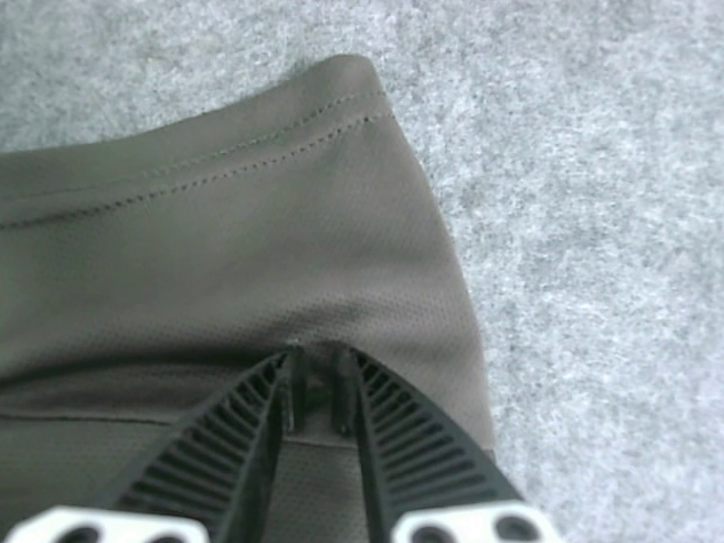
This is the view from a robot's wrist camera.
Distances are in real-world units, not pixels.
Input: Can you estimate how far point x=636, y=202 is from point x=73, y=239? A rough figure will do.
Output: 14 centimeters
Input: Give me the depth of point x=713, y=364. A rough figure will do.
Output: 13 centimeters
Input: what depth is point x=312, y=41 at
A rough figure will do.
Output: 14 centimeters
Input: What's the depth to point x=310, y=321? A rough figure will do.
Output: 12 centimeters
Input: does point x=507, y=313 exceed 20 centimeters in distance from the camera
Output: no
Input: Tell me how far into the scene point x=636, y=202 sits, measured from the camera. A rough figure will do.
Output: 14 centimeters
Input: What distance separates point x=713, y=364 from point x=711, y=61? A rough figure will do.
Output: 8 centimeters
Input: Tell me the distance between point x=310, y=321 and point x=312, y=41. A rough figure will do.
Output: 8 centimeters
